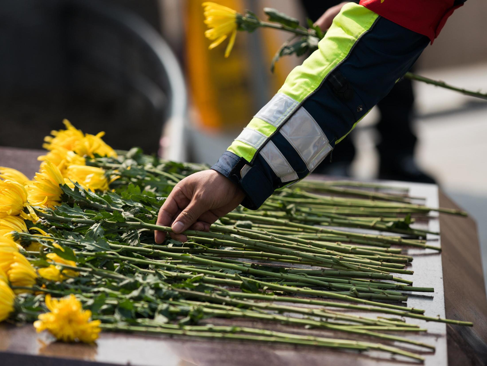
Depth reading at the green flower stem near (238, 282)? No need to be exact.
Answer: 115 cm
